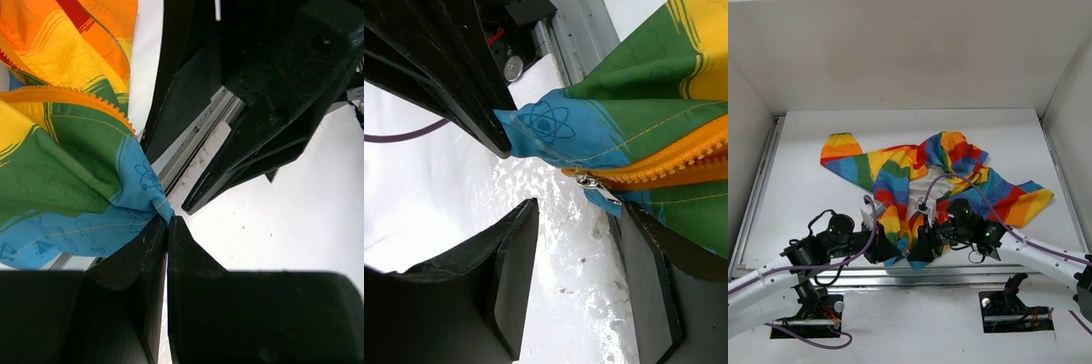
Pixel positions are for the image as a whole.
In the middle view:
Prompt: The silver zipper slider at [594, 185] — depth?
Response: ~14.3 cm

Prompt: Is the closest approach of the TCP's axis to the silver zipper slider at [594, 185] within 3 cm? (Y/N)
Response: Y

